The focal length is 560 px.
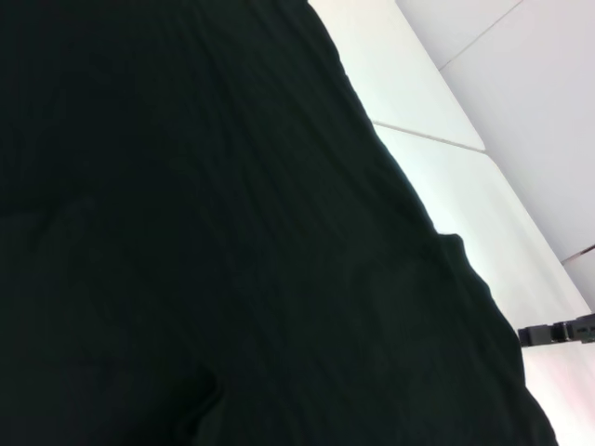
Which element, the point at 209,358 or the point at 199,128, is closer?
the point at 209,358

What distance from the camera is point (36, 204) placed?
10.52 inches

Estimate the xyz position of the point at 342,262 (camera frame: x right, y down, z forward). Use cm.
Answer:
(3.8, 2.7, 42.2)

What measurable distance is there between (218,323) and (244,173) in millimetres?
130

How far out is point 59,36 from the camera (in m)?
0.344

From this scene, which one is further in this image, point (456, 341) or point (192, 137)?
point (456, 341)

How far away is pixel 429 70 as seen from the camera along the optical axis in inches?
35.35

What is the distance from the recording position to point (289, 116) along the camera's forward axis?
491 millimetres

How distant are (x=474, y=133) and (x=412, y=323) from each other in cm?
52.7

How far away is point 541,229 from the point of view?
0.852 m

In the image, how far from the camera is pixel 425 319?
18.02 inches

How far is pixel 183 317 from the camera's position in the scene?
0.291m

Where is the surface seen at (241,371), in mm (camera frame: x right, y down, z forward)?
(-26, 76, 298)

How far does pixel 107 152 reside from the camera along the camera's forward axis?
1.044ft

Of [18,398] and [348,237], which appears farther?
[348,237]

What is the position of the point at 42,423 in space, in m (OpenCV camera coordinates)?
(-0.094, 0.075, 0.216)

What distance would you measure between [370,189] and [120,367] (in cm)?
31.9

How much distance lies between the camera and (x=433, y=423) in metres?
0.391

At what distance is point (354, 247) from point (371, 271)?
0.023 meters

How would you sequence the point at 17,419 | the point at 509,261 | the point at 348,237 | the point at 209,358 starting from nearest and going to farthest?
the point at 17,419
the point at 209,358
the point at 348,237
the point at 509,261

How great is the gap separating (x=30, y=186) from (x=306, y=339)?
0.580 feet

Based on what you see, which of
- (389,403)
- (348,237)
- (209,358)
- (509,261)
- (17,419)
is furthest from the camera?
(509,261)

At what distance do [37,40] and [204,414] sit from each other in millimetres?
231
